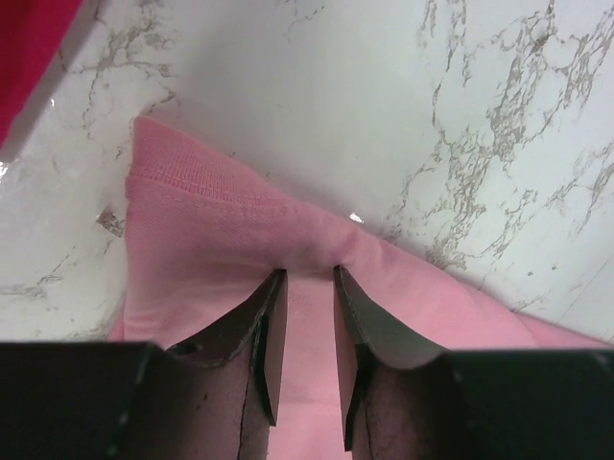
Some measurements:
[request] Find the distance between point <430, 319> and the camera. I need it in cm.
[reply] Roughly 20.2 cm from the viewpoint.
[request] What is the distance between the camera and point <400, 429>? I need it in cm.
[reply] About 5.4 cm.
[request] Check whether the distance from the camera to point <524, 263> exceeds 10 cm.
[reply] Yes.
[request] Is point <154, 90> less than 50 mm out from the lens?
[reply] No.
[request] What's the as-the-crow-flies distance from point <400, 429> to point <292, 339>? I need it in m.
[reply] Estimated: 0.121 m.
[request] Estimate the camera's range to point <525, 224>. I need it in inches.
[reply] I'd say 8.4 in.
